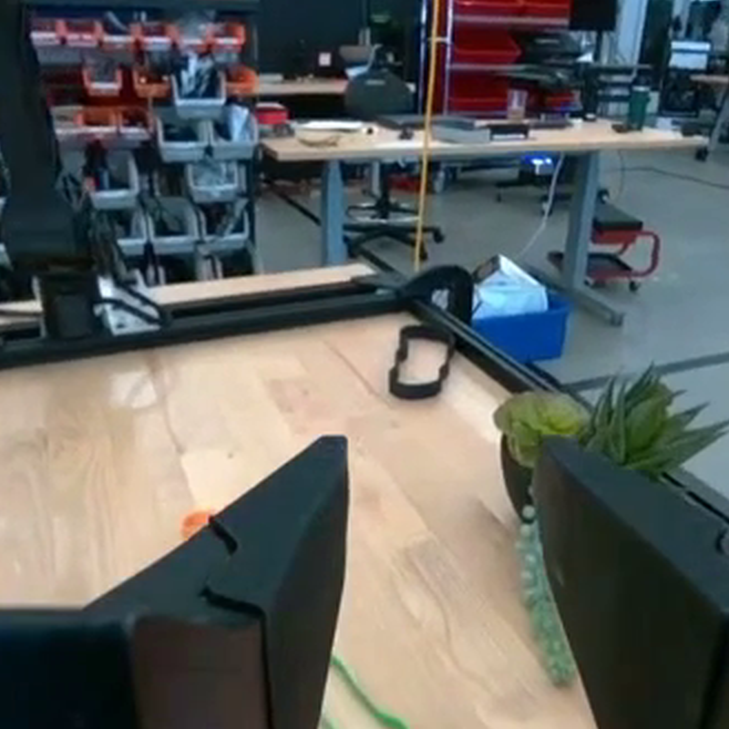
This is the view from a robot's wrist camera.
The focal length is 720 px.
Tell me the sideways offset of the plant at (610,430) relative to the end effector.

13.2 centimetres to the right or so.

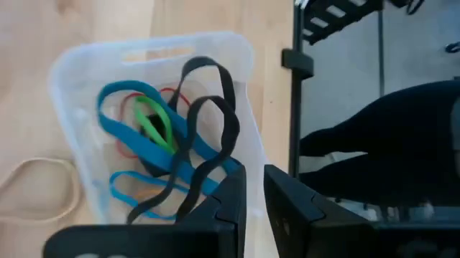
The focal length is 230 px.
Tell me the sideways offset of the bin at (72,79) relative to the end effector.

14.7 centimetres to the left or so.

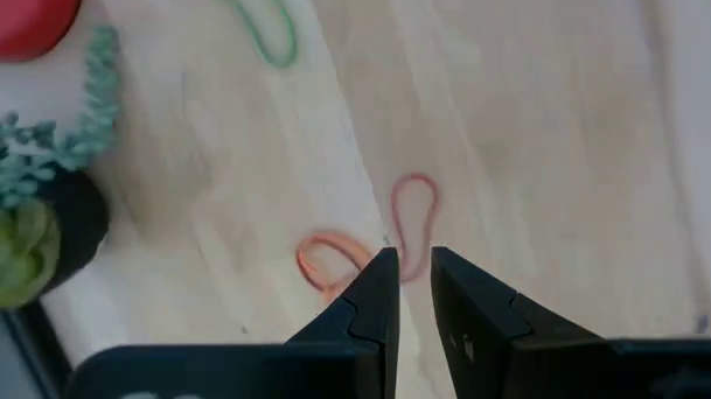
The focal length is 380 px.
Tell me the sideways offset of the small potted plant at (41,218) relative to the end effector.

21.3 centimetres to the left or so.

